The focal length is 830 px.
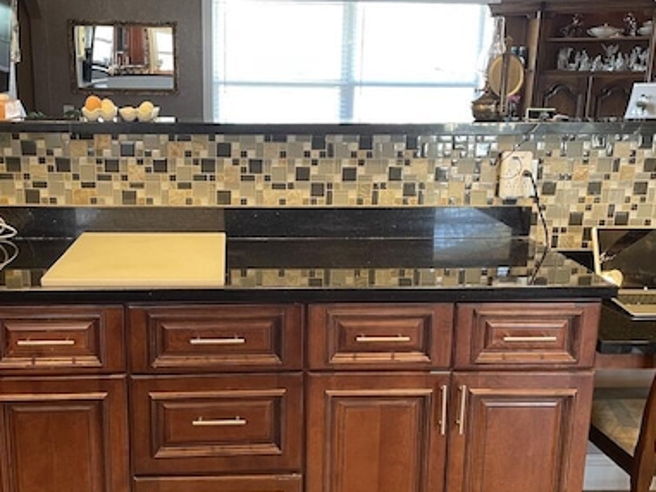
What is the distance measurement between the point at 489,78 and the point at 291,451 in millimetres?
1240

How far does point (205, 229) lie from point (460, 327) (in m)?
0.80

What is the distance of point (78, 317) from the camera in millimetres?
1794

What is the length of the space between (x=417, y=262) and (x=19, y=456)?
3.52 ft

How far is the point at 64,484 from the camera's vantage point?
6.18ft

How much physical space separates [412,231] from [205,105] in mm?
4754

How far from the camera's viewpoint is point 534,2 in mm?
6913

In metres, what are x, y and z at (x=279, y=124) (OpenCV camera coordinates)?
(-0.13, -0.33, 2.26)

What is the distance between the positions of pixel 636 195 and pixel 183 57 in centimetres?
491

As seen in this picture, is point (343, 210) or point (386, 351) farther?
point (343, 210)

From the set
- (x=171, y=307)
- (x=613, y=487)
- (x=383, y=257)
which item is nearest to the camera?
(x=171, y=307)

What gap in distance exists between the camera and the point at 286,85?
23.2 feet

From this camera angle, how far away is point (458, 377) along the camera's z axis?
76.4 inches

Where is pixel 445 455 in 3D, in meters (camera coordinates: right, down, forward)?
(0.28, 0.50, 1.99)

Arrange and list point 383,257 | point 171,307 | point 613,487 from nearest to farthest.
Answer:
point 171,307 < point 383,257 < point 613,487

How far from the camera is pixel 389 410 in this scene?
1943 mm

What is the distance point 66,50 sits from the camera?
6478 mm

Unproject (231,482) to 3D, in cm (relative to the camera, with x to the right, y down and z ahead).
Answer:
(-23, 57, 195)

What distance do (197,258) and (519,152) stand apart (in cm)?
97

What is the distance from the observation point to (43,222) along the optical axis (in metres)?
2.27

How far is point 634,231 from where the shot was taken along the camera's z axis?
95.8 inches

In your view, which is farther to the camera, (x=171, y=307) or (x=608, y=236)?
(x=608, y=236)

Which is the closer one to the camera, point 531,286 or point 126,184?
point 531,286
